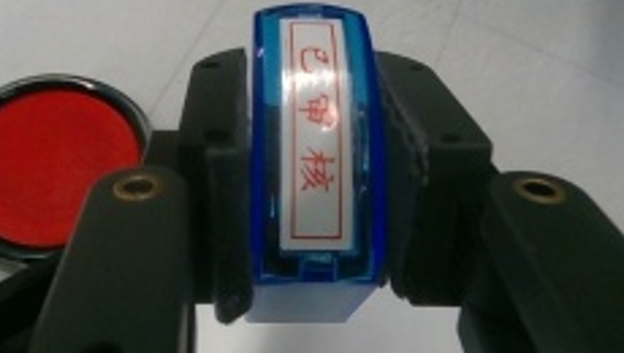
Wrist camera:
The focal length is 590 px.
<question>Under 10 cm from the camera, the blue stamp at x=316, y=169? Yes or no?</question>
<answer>yes</answer>
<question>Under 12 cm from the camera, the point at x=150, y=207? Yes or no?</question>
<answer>yes</answer>
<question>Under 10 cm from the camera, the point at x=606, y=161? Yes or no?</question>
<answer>no</answer>
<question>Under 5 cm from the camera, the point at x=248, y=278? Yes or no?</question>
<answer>no</answer>
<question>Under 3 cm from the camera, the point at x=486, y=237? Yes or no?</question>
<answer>no</answer>
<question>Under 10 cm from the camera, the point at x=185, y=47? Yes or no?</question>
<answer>no</answer>
